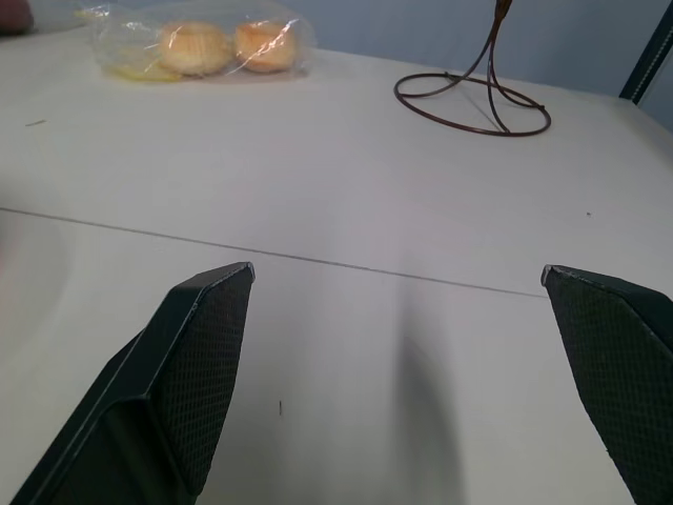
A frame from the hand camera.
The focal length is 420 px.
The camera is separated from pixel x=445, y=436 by 6.0 in.
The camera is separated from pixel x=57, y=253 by 8.0 in.
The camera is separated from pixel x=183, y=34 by 15.3 in.
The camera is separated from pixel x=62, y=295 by 7.2 in.
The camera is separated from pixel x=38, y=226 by 8.5 in.
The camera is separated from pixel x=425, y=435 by 5.9 in.
